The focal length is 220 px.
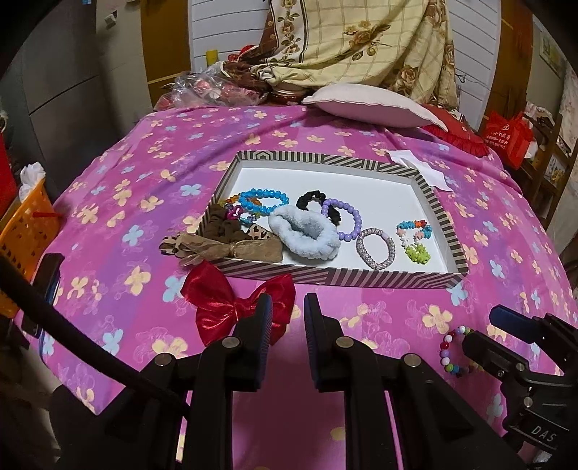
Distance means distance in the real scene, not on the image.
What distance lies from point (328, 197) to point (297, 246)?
0.14 m

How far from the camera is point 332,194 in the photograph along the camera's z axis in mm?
340

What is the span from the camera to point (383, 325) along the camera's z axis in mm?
209

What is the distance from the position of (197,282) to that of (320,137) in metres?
0.45

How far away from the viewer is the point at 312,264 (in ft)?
0.83

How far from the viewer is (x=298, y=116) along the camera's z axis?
0.55 metres

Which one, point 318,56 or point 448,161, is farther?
point 318,56

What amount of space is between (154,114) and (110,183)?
1.430 ft

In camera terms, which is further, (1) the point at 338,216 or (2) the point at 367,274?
(1) the point at 338,216

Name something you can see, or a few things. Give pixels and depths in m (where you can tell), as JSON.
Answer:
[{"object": "red bow", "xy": [231, 307], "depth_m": 0.200}, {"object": "multicoloured bead bracelet", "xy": [453, 353]}, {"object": "hanging floral quilt", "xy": [361, 39]}, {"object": "striped box tray", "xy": [335, 280], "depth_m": 0.227}, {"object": "pink pillow", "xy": [372, 105], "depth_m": 0.465}, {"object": "blue fluffy scrunchie", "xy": [303, 235], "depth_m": 0.241}]

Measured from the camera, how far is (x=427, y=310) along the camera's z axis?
0.22 meters

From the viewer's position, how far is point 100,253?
0.824 feet

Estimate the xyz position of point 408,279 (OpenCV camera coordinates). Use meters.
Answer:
(0.131, 0.040, 0.216)

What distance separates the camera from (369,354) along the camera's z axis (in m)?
0.07

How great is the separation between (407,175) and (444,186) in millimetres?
125

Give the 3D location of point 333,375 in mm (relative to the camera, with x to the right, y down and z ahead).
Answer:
(15, 46, 66)

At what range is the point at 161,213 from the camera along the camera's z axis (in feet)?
1.01

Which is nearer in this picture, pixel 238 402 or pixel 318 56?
pixel 238 402
